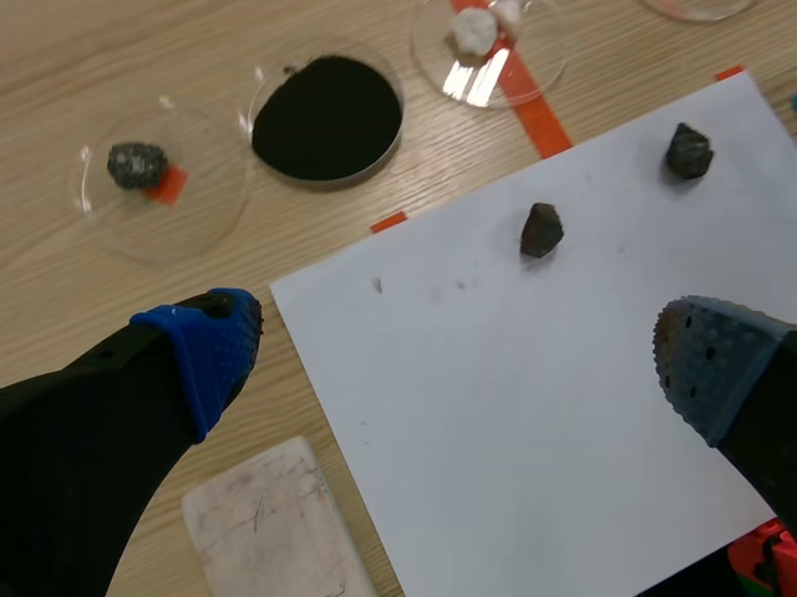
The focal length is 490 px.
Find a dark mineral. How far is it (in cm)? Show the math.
Pixel: (137, 164)
Opposite edges: (137, 142), (137, 188)
Apparent size = 188 − 142 = 46 px
True size ≈ 2.3 cm
Depth = focal length × true size / apparent size = 490 × 2.3 / 46 = 24.5 cm
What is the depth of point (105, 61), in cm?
27.5
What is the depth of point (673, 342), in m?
0.101
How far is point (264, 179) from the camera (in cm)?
26.2
